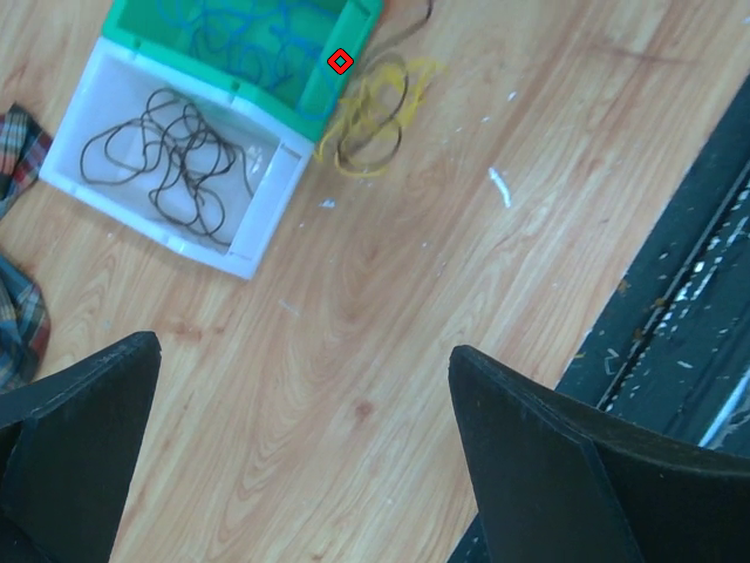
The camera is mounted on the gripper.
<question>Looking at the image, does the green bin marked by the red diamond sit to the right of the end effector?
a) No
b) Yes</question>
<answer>b</answer>
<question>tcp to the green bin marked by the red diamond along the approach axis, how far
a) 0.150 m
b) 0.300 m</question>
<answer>b</answer>
